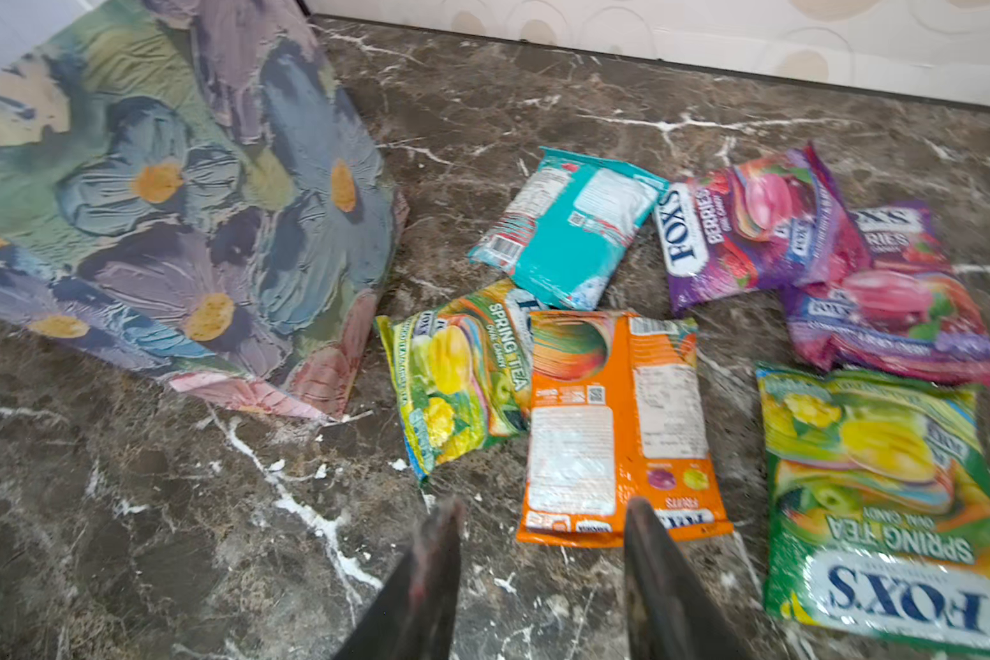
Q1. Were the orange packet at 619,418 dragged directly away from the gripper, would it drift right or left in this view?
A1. Right.

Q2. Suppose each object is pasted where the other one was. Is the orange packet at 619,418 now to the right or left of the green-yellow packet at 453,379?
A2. Left.

